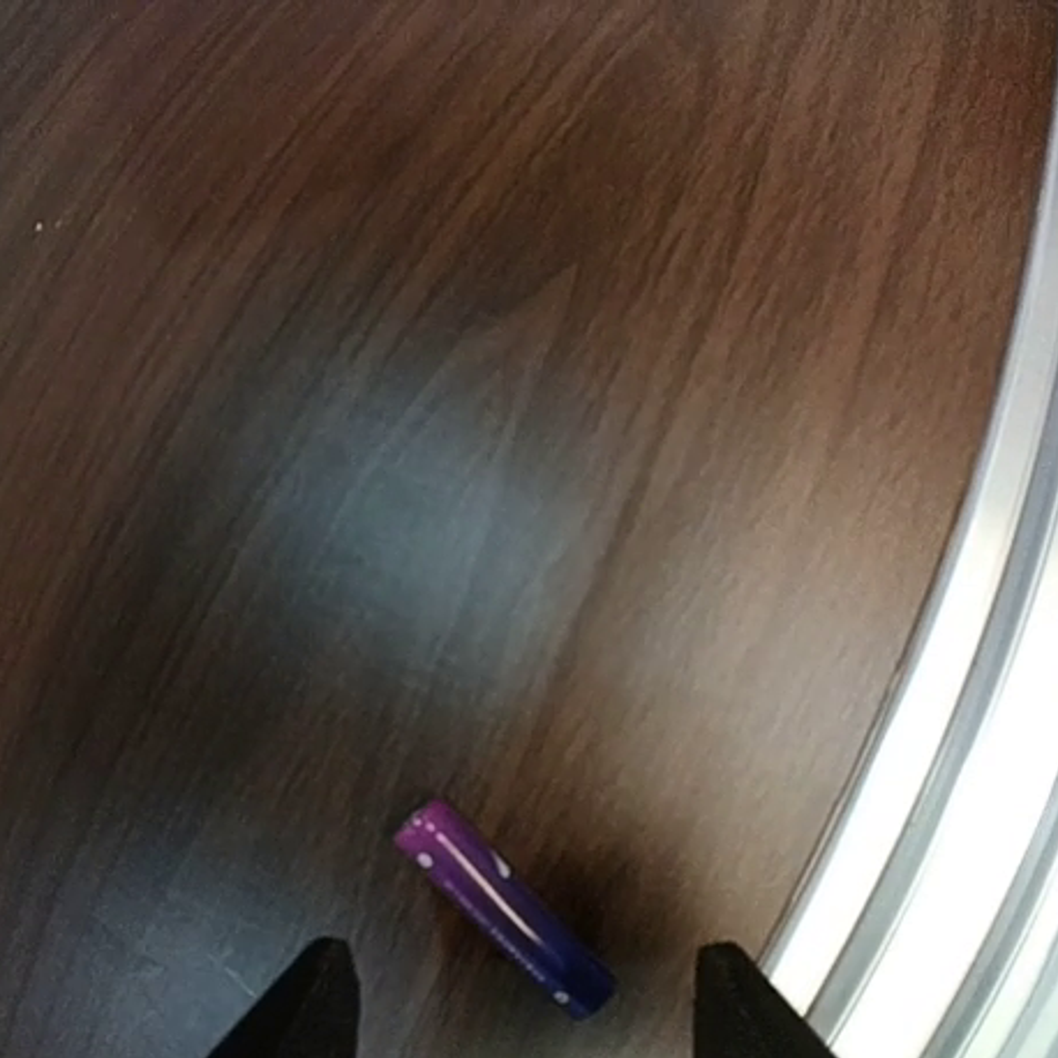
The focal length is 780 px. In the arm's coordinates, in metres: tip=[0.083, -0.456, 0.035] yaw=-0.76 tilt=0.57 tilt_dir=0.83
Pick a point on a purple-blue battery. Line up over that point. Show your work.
Purple-blue battery: pixel (437, 837)
Going straight down, the gripper lands at: (526, 930)
Offset right in the picture ≈ -0.014 m
Offset up in the picture ≈ 0.016 m
Picture right, in the arm's axes = (cos(yaw), sin(yaw)) = (cos(-0.76), sin(-0.76)) = (0.725, -0.689)
Picture up, in the arm's axes = (-sin(yaw), cos(yaw)) = (0.689, 0.725)
Move = offset right · picture right + offset up · picture up = -0.014 · (0.725, -0.689) + 0.016 · (0.689, 0.725) = (0.001, 0.021) m
New position = tip + move = (0.083, -0.456) + (0.001, 0.021) = (0.084, -0.435) m
Distance to move = √(0.001² + 0.021²) = 0.021 m
Lined up before moving (within 0.02 m)? 0.021 ≥ 0.02, so no
